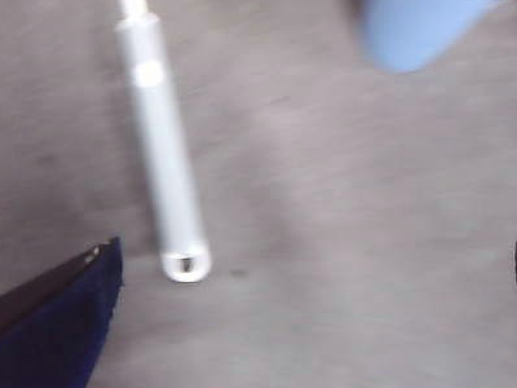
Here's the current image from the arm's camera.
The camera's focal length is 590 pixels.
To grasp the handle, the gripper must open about 0.024 meters.
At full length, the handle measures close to 0.164 meters.
